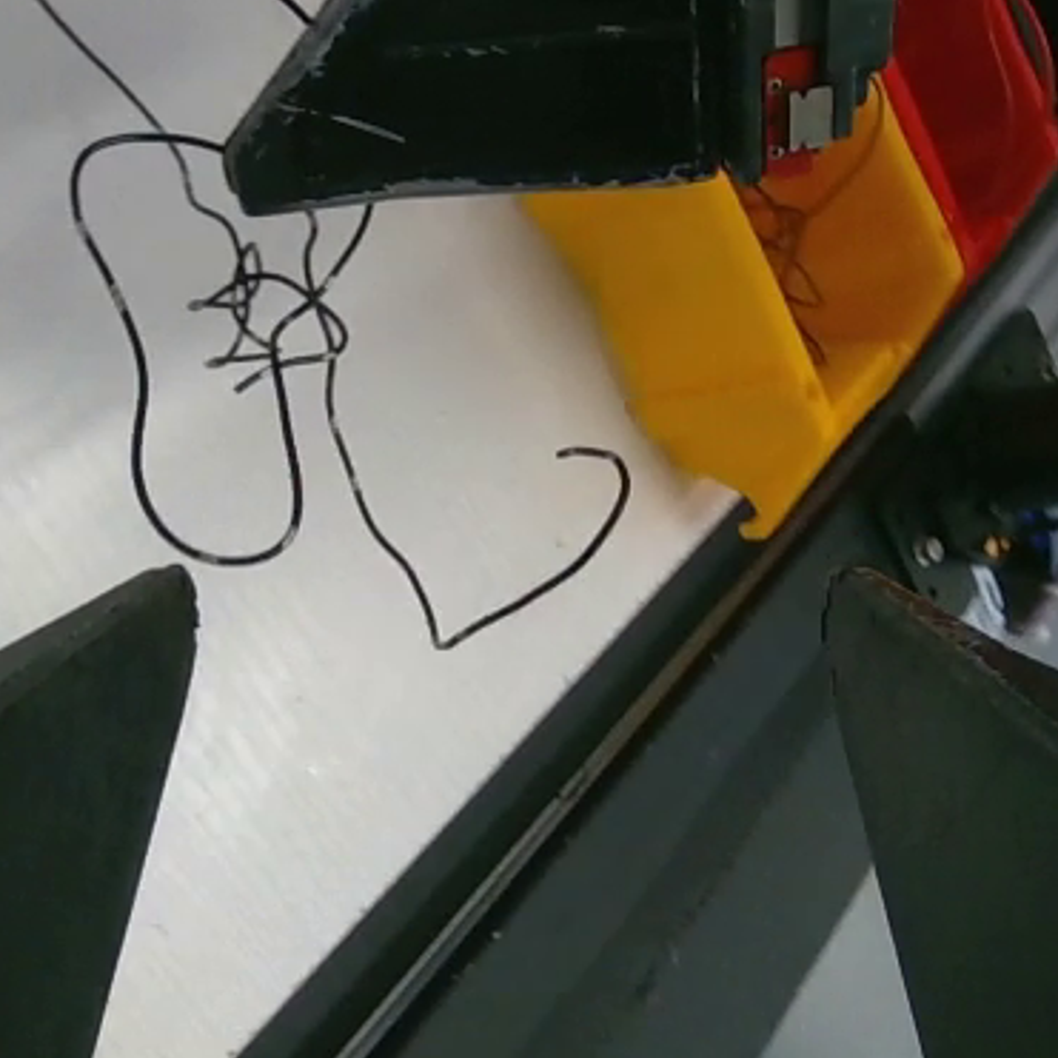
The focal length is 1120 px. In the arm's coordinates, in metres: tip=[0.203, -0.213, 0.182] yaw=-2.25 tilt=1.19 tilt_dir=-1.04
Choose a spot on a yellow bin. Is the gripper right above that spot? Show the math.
Yellow bin: at (759, 309)
Going straight down, the gripper lands at: (62, 619)
Gap right in the picture: about 0.182 m
Gap up in the picture: about 0.097 m
Picture right, in the arm's axes = (cos(yaw), sin(yaw)) = (cos(-2.25), sin(-2.25)) = (-0.628, -0.778)
Picture up, in the arm's axes = (-sin(yaw), cos(yaw)) = (0.778, -0.628)
Move = gap right * picture right + gap up * picture up = 0.182 * (-0.628, -0.778) + 0.097 * (0.778, -0.628) = (-0.039, -0.203) m
New position = tip + move = (0.203, -0.213) + (-0.039, -0.203) = (0.164, -0.416) m
Distance to move = sqrt((-0.039)^2 + (-0.203)^2) = 0.207 m
Lined up (within 0.02 m)? 0.207 >= 0.02, so no
